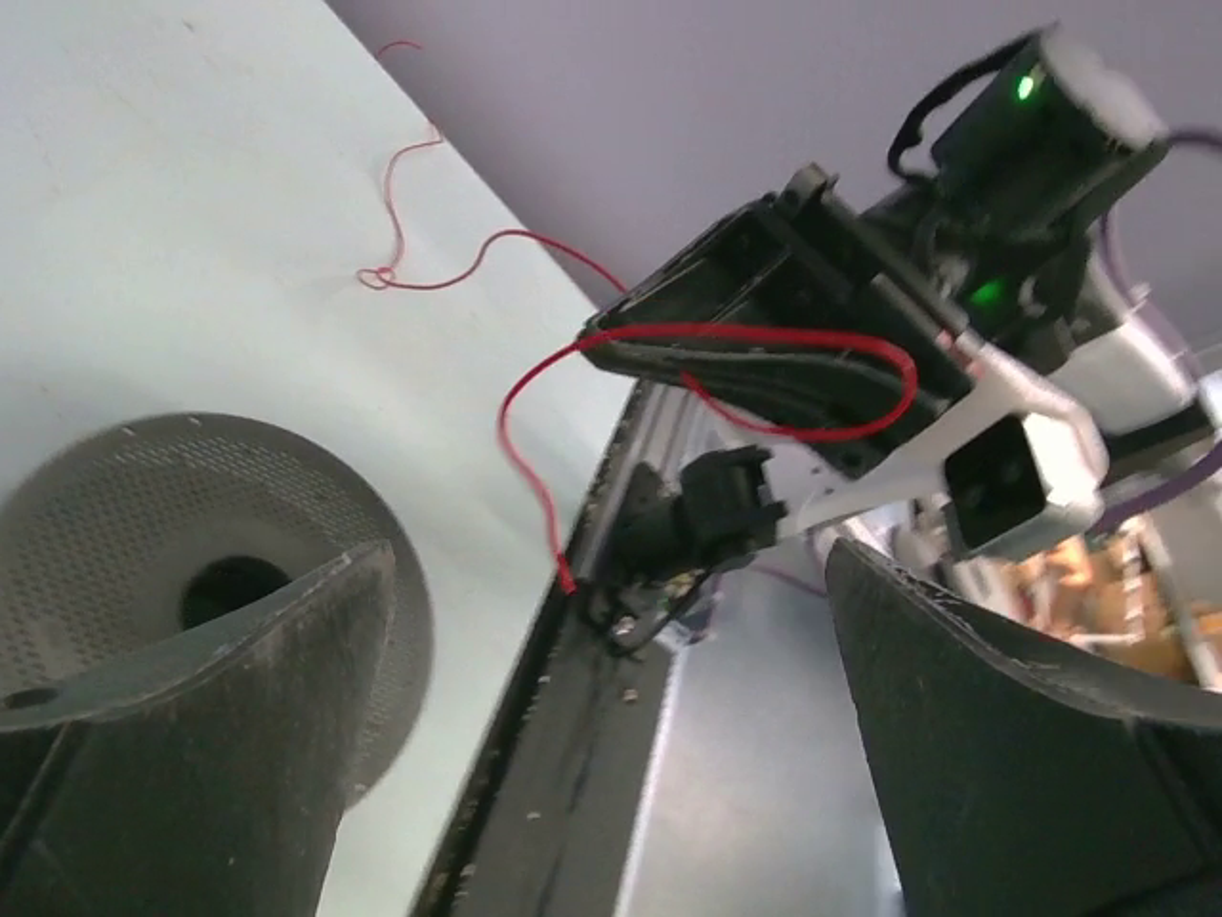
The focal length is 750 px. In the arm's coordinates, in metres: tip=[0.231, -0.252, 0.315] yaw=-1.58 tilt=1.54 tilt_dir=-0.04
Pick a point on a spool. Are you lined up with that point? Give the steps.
Spool: at (172, 554)
Going straight down, the gripper lands at: (100, 806)
Error right in the picture ≈ -0.026 m, ignoring height (the point only appears right of the landing spot because of the viewpoint)
Error up in the picture ≈ 0.088 m
Picture right, in the arm's axes = (cos(yaw), sin(yaw)) = (cos(-1.58), sin(-1.58)) = (-0.009, -1.000)
Picture up, in the arm's axes = (-sin(yaw), cos(yaw)) = (1.000, -0.009)
Move = error right × picture right + error up × picture up = -0.026 × (-0.009, -1.000) + 0.088 × (1.000, -0.009) = (0.088, 0.025) m
New position = tip + move = (0.231, -0.252) + (0.088, 0.025) = (0.319, -0.227) m
Length of the move = √(0.088² + 0.025²) = 0.091 m
Lined up (within 0.02 m)? 0.091 ≥ 0.02, so no
